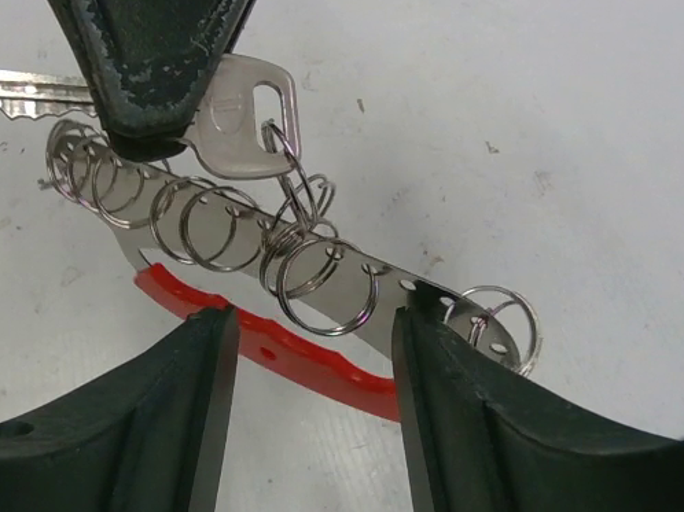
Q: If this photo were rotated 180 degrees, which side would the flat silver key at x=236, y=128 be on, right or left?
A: right
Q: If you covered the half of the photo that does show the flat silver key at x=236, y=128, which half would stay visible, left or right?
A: right
